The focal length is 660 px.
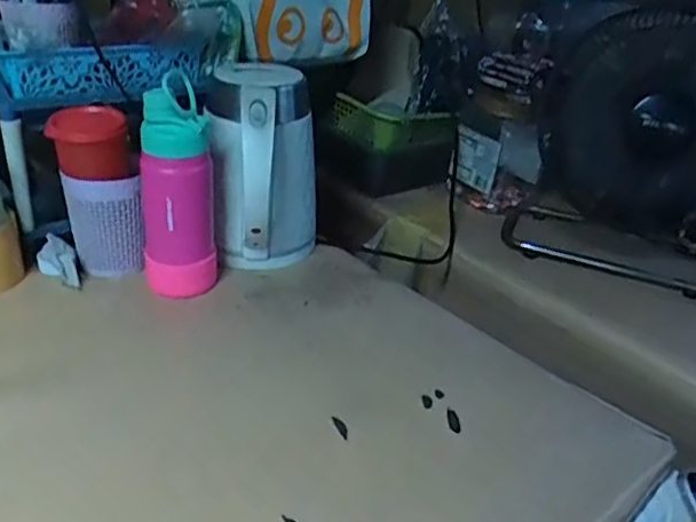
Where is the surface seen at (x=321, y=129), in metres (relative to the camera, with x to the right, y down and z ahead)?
(-0.044, -0.211, 1.062)

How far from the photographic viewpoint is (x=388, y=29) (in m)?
1.071

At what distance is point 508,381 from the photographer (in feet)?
2.016

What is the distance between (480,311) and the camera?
86.6 centimetres

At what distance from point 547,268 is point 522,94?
0.245 metres

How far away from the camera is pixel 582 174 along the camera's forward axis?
893 mm

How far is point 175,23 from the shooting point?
75.6cm

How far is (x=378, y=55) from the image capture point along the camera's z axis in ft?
3.603

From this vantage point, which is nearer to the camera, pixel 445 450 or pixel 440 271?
pixel 445 450

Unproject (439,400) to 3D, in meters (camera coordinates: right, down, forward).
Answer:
(0.082, 0.125, 0.595)

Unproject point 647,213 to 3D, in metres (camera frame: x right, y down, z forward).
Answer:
(0.390, -0.062, 0.872)

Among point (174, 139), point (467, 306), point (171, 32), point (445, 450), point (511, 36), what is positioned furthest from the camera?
point (511, 36)

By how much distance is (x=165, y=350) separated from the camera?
0.623 m

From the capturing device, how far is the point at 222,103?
0.734 meters

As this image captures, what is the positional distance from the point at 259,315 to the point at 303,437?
0.188 m

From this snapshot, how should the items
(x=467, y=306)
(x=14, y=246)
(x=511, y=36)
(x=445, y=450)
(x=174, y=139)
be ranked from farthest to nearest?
1. (x=511, y=36)
2. (x=467, y=306)
3. (x=14, y=246)
4. (x=174, y=139)
5. (x=445, y=450)

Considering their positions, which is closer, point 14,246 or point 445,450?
point 445,450

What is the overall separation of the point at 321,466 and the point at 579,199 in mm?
586

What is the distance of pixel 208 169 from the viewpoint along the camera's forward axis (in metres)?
0.674

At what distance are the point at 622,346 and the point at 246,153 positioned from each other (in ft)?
1.539

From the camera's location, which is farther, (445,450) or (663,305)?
(663,305)

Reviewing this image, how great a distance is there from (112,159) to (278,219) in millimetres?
193

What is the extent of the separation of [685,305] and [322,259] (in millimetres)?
459
